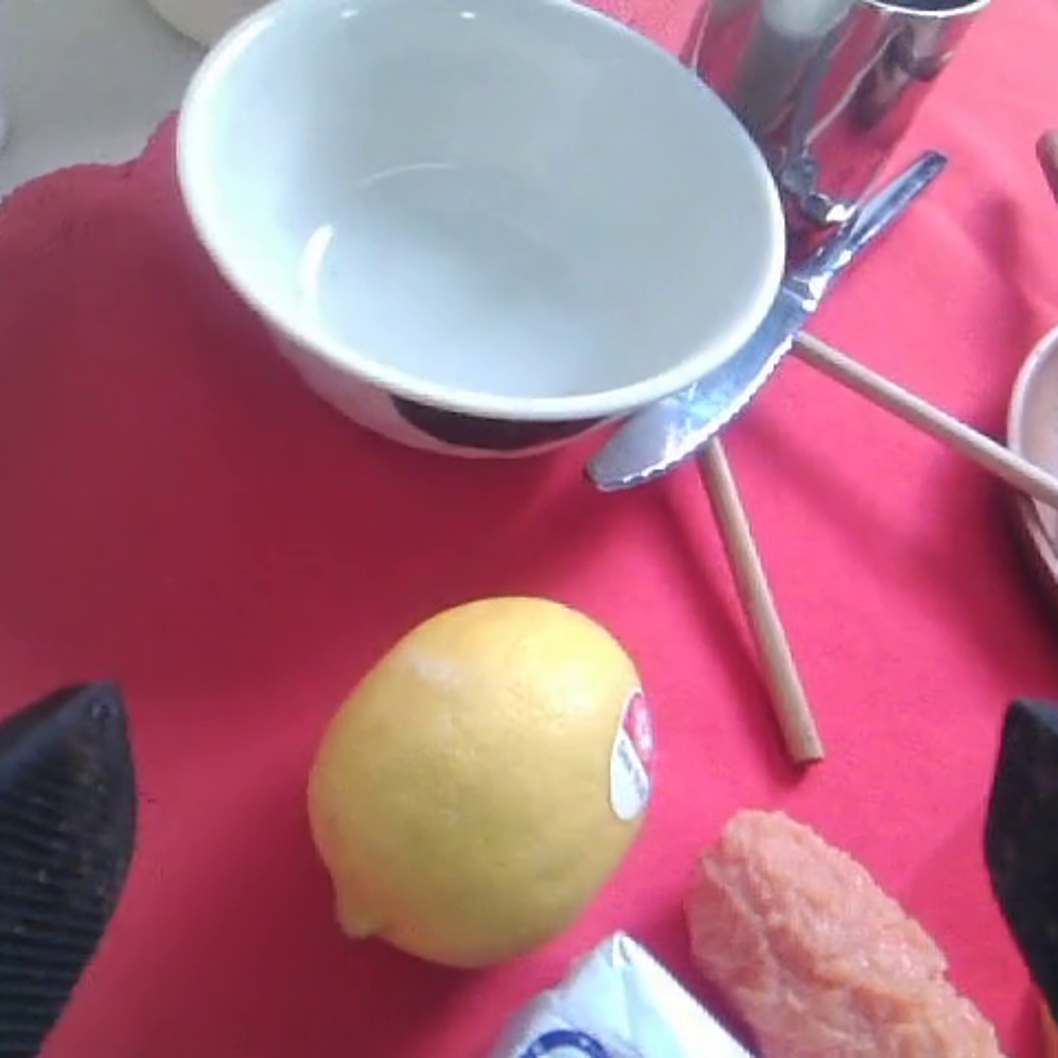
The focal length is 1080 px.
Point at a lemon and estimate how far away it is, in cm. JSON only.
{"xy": [479, 783], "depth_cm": 16.0}
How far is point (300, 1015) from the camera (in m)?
0.183
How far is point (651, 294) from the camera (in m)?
0.257
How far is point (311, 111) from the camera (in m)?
0.251
